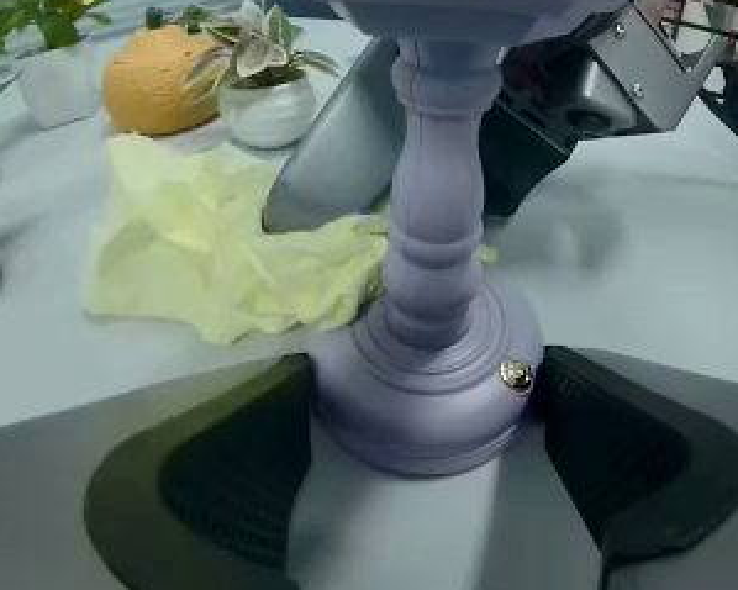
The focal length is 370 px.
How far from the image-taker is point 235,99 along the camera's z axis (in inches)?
7.68

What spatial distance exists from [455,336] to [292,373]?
40 mm

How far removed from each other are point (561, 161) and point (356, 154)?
0.103 meters

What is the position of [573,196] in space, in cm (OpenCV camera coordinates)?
(11.2, -4.9, 17.9)

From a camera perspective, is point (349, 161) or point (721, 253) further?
point (721, 253)

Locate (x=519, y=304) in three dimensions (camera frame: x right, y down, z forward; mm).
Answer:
(49, 5, 119)

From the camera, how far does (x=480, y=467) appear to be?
101 mm

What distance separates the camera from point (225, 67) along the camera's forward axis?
17.9 cm

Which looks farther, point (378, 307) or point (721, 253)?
point (721, 253)

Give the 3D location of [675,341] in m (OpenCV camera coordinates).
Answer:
(0.110, 0.025, 0.115)

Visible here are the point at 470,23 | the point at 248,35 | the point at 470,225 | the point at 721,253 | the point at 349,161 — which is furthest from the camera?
the point at 248,35

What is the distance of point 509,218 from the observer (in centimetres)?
17.0

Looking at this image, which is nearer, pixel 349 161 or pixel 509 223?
pixel 349 161

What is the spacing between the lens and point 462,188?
63 millimetres

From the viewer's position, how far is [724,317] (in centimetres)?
11.7

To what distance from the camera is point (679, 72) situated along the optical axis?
8.7cm

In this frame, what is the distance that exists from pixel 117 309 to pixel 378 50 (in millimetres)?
133

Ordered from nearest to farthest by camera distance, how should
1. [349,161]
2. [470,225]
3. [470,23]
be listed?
[470,23] → [470,225] → [349,161]

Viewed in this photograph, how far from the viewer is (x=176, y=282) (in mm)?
125

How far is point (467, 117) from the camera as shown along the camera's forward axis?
0.053 metres

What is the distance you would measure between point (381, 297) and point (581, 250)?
10.3cm

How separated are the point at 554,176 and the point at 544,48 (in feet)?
0.323

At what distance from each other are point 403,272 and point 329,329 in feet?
0.125
